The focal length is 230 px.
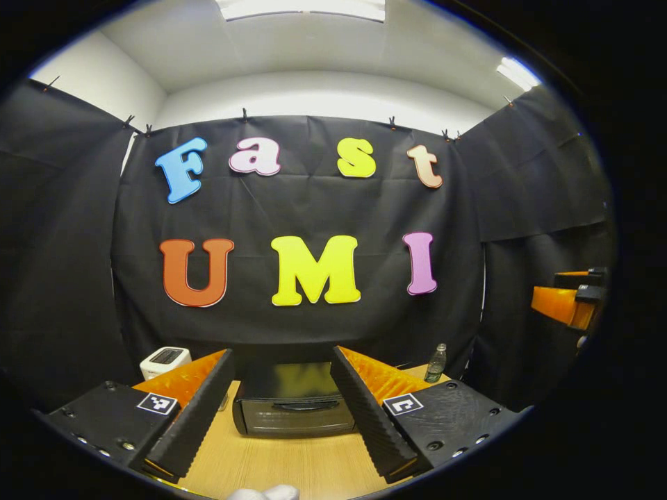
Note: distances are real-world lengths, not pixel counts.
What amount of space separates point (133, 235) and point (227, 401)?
2.486 feet

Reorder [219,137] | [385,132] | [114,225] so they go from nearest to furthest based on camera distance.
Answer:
1. [114,225]
2. [219,137]
3. [385,132]

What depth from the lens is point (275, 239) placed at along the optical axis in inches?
29.26

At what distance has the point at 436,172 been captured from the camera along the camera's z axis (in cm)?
94.8

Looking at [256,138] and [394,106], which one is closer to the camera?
[256,138]

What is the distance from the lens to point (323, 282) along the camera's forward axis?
753mm

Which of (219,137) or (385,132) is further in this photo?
(385,132)

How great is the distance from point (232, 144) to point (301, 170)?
0.34 meters

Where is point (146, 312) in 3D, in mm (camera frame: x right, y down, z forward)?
(-677, 266, 570)

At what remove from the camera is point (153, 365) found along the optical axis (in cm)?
36.7

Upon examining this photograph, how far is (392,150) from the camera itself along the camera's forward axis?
933mm

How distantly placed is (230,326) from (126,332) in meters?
0.48

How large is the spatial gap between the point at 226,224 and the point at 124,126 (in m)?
0.84

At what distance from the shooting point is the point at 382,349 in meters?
0.77

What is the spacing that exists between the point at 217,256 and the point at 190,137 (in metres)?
0.67

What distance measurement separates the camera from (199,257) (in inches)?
26.43

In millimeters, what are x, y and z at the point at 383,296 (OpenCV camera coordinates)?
(191, 189, 790)

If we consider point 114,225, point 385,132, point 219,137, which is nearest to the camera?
point 114,225

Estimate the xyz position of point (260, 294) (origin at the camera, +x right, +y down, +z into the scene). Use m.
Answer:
(-0.239, 0.169, 0.699)

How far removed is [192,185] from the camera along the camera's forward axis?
2.338 ft

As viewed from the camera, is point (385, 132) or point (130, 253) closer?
point (130, 253)

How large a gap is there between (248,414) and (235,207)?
73.6 cm

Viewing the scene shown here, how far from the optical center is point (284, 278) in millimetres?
727
